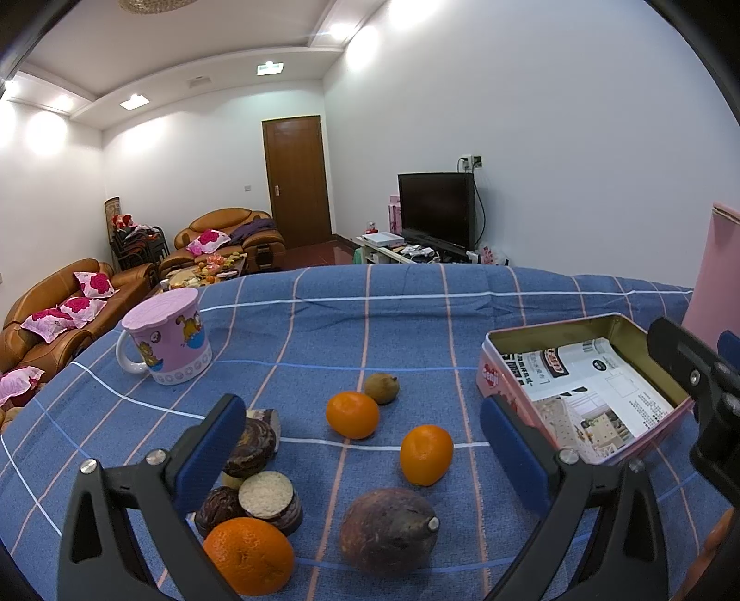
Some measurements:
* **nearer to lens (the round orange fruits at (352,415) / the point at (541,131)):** the round orange fruits at (352,415)
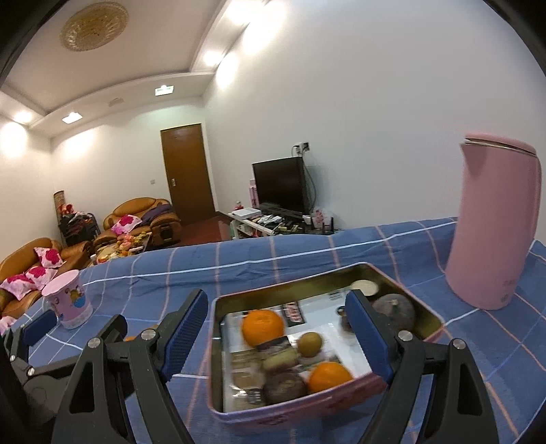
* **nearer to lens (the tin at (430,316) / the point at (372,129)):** the tin at (430,316)
